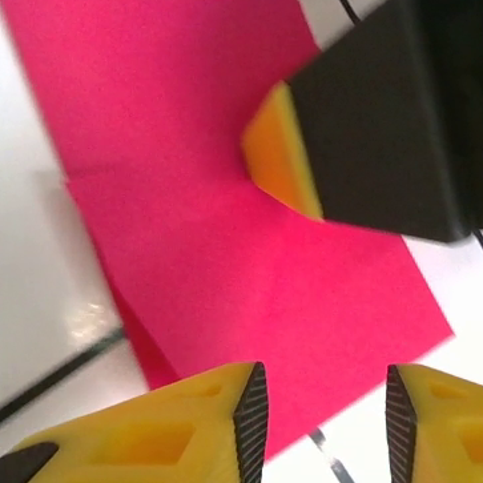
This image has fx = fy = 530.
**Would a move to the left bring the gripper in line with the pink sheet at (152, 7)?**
yep

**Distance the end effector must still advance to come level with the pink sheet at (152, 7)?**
99 millimetres or so.

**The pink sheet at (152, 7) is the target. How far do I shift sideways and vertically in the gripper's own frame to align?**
Go 53 millimetres to the left and 53 millimetres up.

